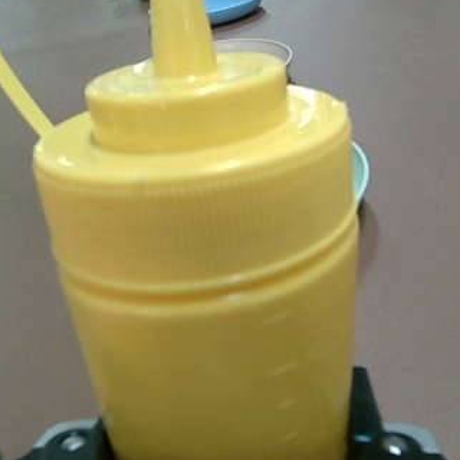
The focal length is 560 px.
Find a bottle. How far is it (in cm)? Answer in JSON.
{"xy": [197, 199], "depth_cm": 7.4}
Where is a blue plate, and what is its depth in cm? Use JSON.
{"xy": [233, 3], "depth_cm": 94.0}
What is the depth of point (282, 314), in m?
0.084
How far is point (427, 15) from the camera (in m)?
0.770
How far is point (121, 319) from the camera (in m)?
0.082
